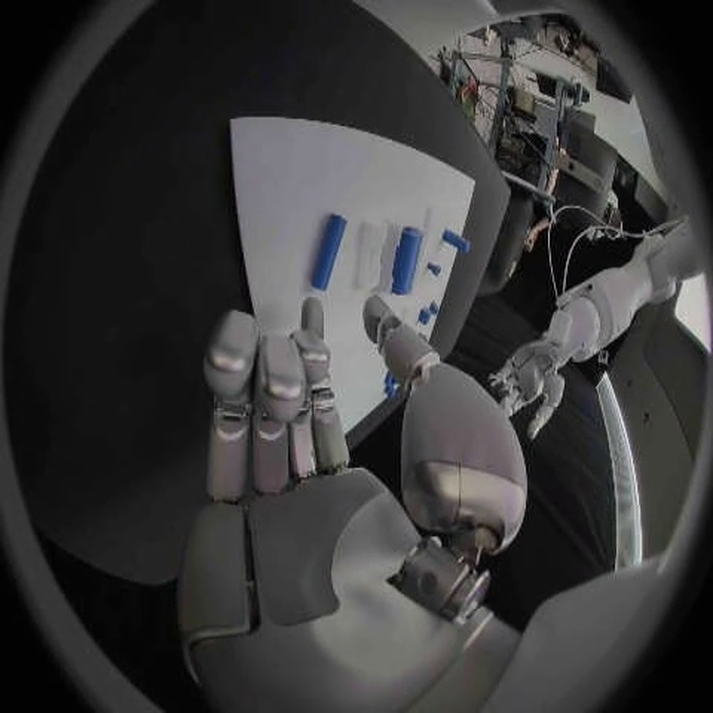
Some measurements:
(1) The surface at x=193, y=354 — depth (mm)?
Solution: 126 mm.
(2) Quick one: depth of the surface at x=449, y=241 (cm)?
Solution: 26.0 cm.
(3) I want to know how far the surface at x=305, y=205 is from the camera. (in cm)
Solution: 12.8 cm.
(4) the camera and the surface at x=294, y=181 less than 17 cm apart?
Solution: Yes.
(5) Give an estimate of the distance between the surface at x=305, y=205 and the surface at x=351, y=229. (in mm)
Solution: 50 mm.
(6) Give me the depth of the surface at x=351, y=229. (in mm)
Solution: 165 mm.
